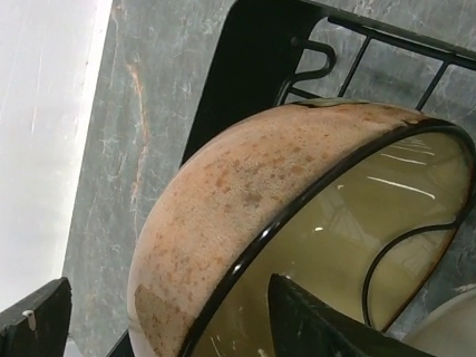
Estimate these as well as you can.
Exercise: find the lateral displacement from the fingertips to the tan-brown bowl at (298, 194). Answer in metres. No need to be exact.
Around 0.03 metres right.
